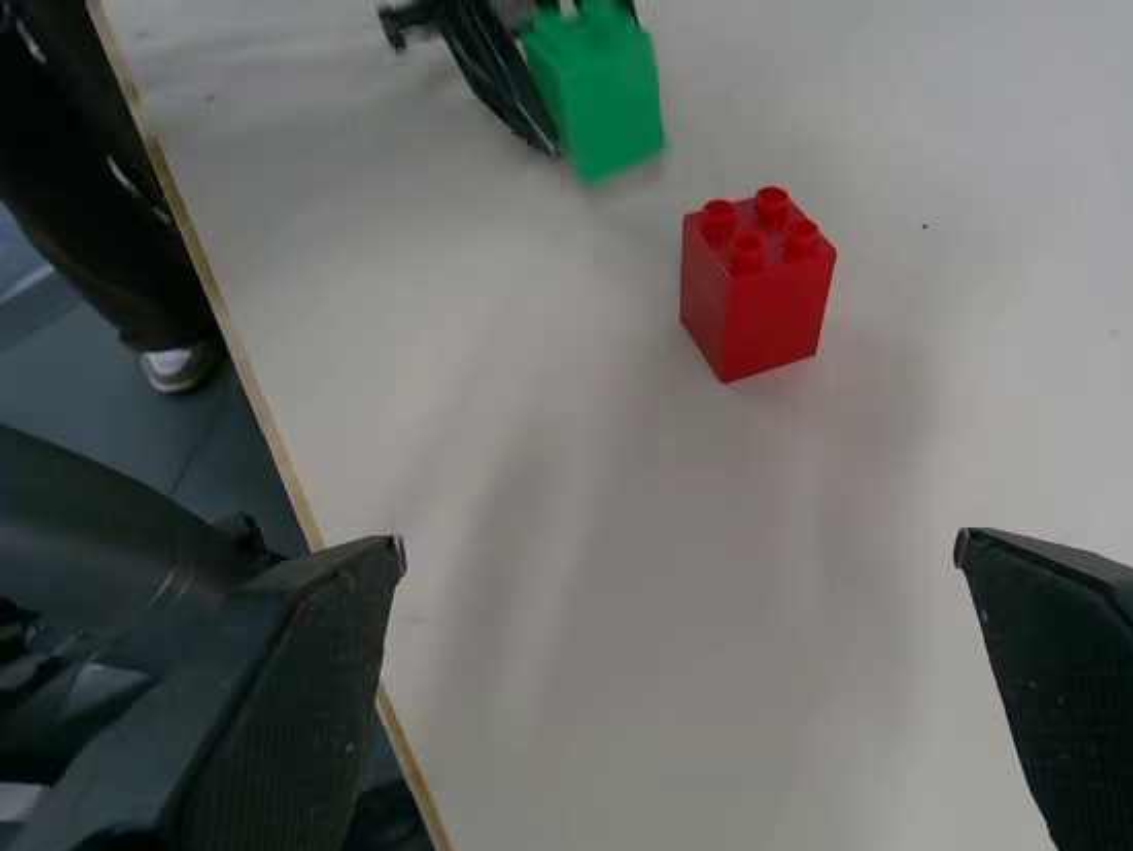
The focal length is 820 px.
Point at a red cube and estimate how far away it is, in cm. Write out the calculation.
Location: (761, 281)
Edge pixels: (758, 190), (758, 373)
Apparent size = 373 − 190 = 183 px
True size ≈ 4.8 cm
Depth = focal length × true size / apparent size = 820 × 4.8 / 183 = 21.5 cm
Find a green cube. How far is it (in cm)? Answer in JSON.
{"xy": [600, 93], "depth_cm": 26.1}
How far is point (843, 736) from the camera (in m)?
0.17
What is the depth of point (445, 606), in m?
0.19
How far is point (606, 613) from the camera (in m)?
0.19
